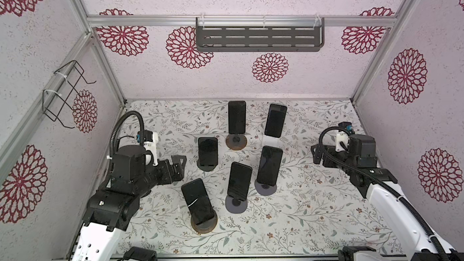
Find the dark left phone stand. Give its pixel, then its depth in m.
(206, 165), 0.962 m
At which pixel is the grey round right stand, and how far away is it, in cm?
(263, 189), 93.7 cm
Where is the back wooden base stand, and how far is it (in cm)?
(235, 142), 107.4 cm
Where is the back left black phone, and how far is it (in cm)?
(237, 113), 99.4 cm
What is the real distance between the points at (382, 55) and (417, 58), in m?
0.178
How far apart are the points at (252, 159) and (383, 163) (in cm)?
57.1
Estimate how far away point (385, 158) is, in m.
1.087
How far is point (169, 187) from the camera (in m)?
0.948
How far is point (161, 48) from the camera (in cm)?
106.0
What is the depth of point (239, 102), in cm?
96.5
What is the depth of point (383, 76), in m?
1.078
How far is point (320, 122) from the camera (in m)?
1.152
